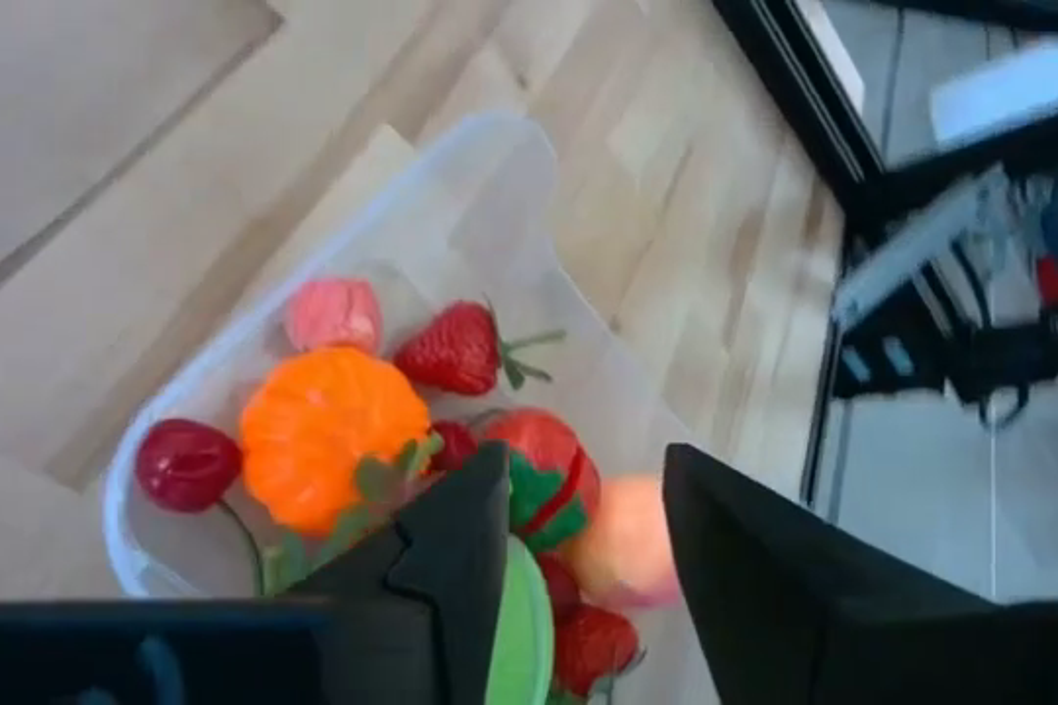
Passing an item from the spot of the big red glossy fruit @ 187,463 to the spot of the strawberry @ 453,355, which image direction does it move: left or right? Right
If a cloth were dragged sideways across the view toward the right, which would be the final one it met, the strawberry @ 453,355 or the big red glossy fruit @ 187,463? The strawberry
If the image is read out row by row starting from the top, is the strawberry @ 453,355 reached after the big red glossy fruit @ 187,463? No
